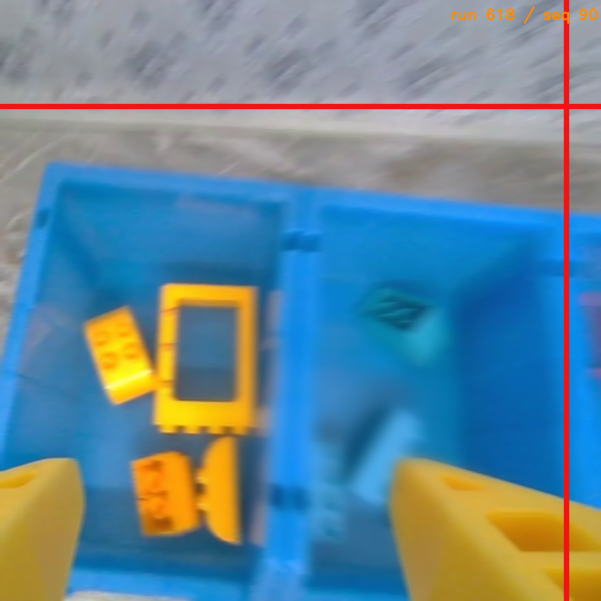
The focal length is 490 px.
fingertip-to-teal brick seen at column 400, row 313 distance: 291 millimeters.
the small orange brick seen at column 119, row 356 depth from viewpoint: 324 millimeters.
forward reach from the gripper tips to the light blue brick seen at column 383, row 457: 175 millimeters.
